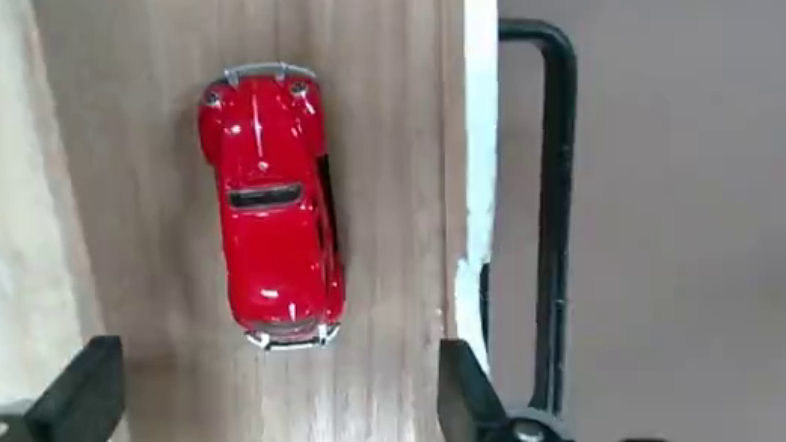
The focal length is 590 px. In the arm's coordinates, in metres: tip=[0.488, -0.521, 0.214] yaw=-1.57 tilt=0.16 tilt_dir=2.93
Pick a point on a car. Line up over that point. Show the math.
Car: at (270, 227)
Spot straight below the gripper: (299, 260)
Offset right in the image ≈ -0.010 m
Offset up in the image ≈ 0.013 m
Image right, in the arm's axes = (cos(yaw), sin(yaw)) = (cos(-1.57), sin(-1.57)) = (0.001, -1.000)
Image up, in the arm's axes = (-sin(yaw), cos(yaw)) = (1.000, 0.001)
Move = offset right × image right + offset up × image up = -0.010 × (0.001, -1.000) + 0.013 × (1.000, 0.001) = (0.013, 0.010) m
Target = tip + move = (0.488, -0.521) + (0.013, 0.010) = (0.501, -0.511) m
Length of the move = √(0.013² + 0.010²) = 0.016 m
Already lined up (within 0.02 m)? 0.016 < 0.02, so yes
